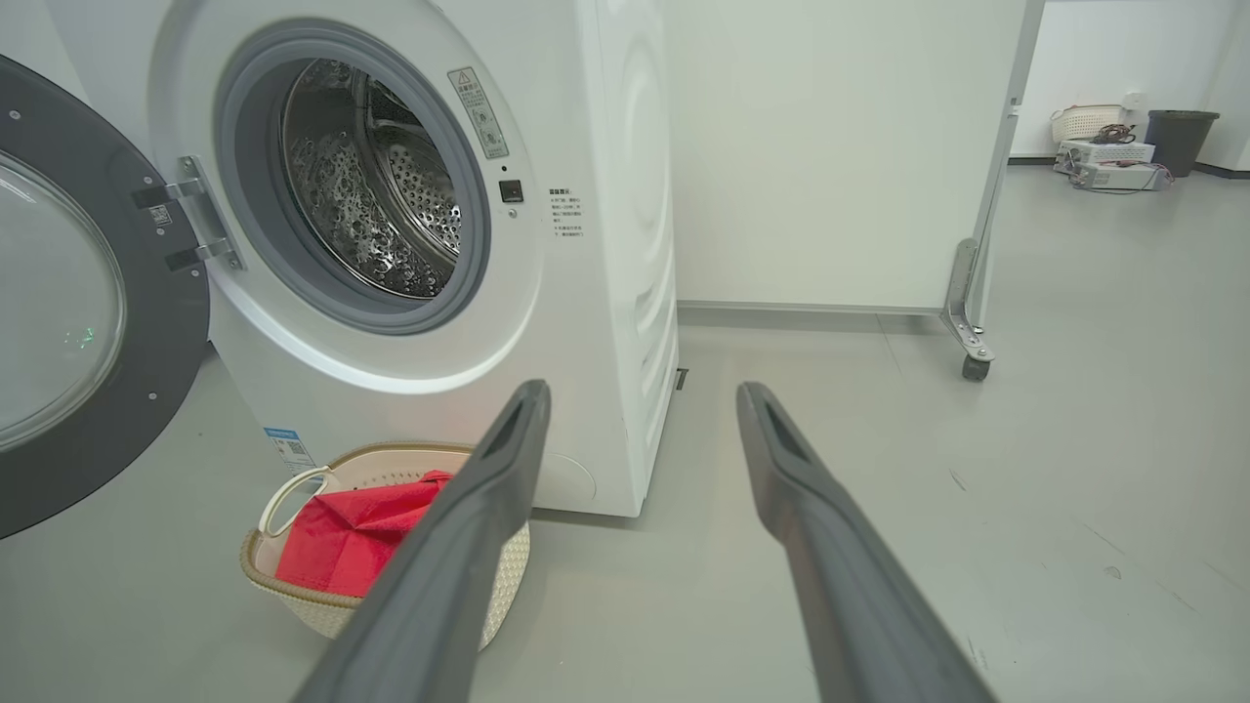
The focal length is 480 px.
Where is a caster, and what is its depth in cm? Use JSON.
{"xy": [974, 367], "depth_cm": 95.2}
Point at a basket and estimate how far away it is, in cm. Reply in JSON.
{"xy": [1078, 120], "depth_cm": 252.5}
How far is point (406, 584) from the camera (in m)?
0.065
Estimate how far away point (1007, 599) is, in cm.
57.2
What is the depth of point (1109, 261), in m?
1.447
